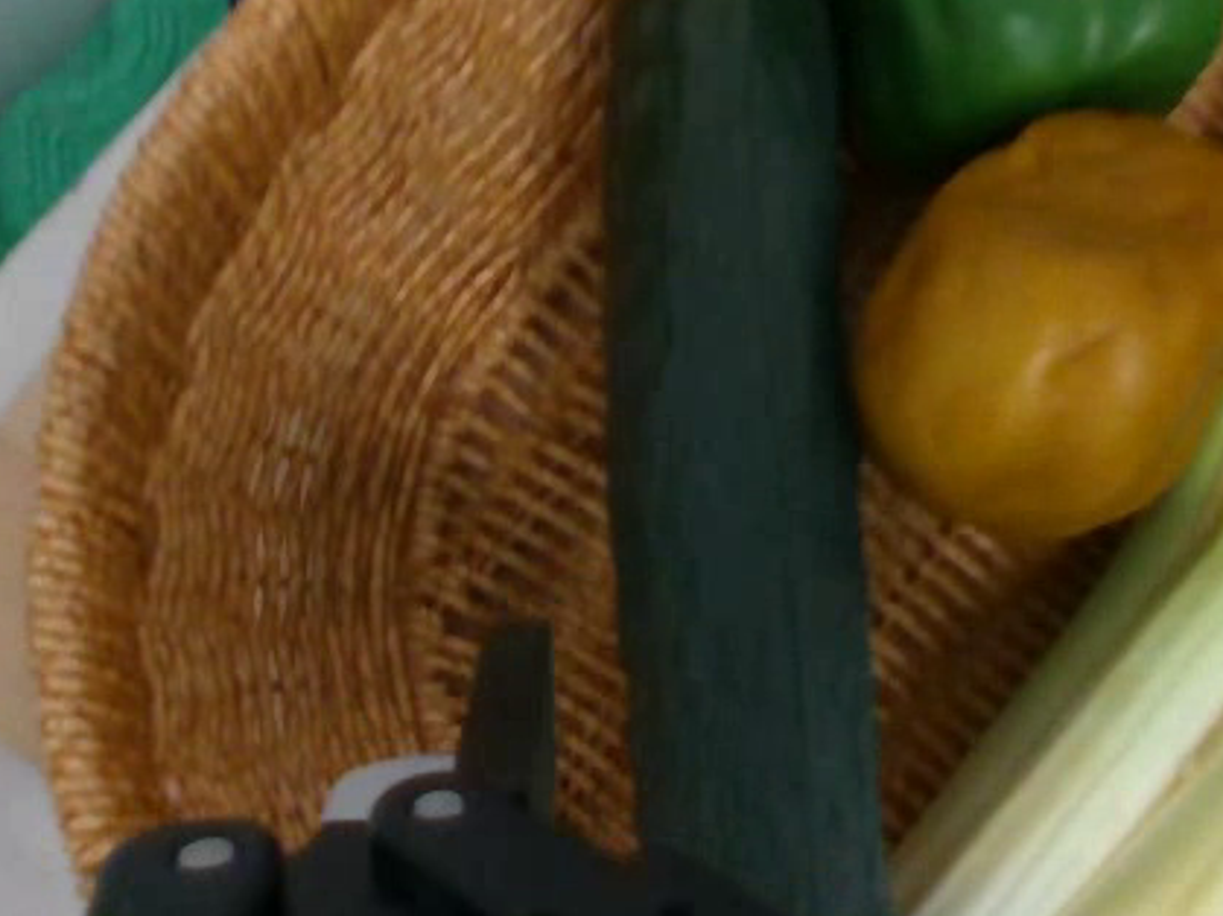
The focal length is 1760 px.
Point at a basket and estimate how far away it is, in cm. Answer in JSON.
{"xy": [328, 406], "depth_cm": 30.8}
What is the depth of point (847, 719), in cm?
25.6
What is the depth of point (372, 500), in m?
0.314
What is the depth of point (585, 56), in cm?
32.6
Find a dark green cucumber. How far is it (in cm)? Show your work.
Position in the image: (742, 611)
Endpoints: (610, 408), (849, 393)
Span in pixels = √((849 − 610)² + (408 − 393)²) = 239 px
Actual span ≈ 3.7 cm
Distance = focal length × actual span ÷ span in pixels = 1760 × 3.7 ÷ 239 = 27.2 cm
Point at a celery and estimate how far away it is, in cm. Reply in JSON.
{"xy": [1020, 864], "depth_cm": 26.6}
